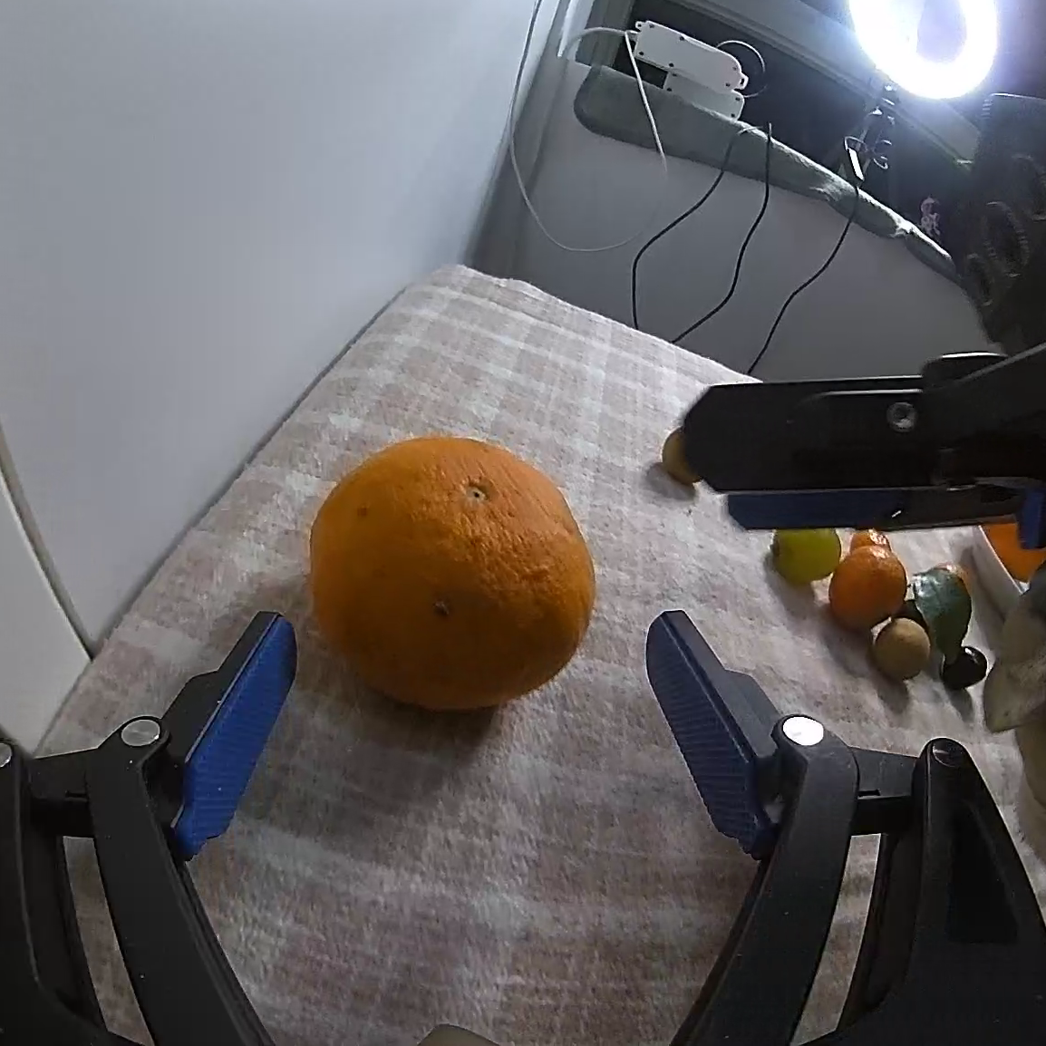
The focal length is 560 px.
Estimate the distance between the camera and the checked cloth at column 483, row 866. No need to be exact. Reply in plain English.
11 cm.
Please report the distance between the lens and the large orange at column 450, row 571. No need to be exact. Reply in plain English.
The large orange at column 450, row 571 sits about 12 cm away.
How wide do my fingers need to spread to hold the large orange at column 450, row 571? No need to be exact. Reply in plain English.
7 cm
